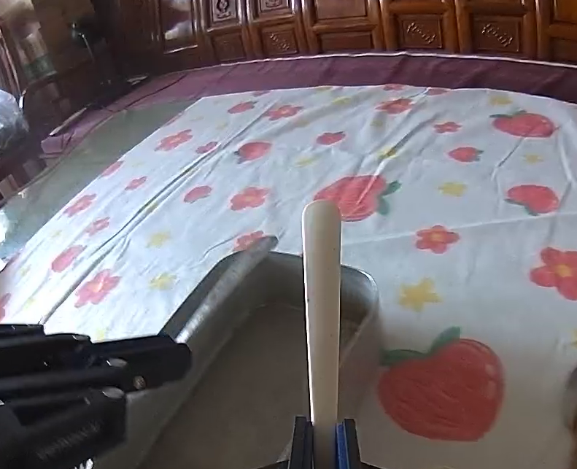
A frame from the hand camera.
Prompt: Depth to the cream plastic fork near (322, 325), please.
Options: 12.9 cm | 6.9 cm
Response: 12.9 cm

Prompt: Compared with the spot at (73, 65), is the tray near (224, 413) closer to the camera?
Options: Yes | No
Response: Yes

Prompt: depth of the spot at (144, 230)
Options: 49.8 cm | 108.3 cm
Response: 49.8 cm

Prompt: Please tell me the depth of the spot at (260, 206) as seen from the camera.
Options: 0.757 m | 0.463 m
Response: 0.463 m

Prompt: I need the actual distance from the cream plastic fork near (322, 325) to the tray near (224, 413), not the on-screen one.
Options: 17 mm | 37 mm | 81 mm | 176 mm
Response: 176 mm

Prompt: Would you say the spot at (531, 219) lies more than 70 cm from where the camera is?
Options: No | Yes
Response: No

